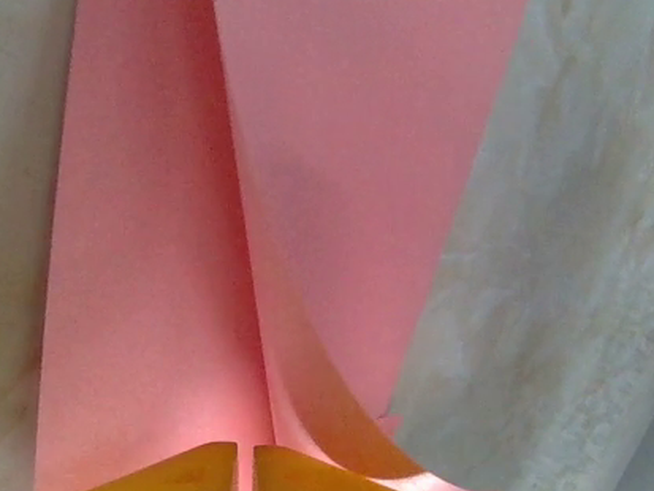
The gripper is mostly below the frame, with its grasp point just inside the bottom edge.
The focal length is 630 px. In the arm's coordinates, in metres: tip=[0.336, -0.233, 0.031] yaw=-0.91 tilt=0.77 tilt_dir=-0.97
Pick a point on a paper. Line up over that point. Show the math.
Paper: at (149, 258)
Going straight down, the gripper lands at: (186, 425)
Error right in the picture: about -0.005 m
Error up in the picture: about 0.033 m
Picture right, in the arm's axes = (cos(yaw), sin(yaw)) = (cos(-0.91), sin(-0.91)) = (0.614, -0.790)
Picture up, in the arm's axes = (-sin(yaw), cos(yaw)) = (0.790, 0.614)
Move = error right * picture right + error up * picture up = -0.005 * (0.614, -0.790) + 0.033 * (0.790, 0.614) = (0.023, 0.024) m
Goal = tip + move = (0.336, -0.233) + (0.023, 0.024) = (0.359, -0.209) m
Distance to move = sqrt(0.023^2 + 0.024^2) = 0.033 m
Lined up before moving (within 0.02 m)? 0.033 >= 0.02, so no
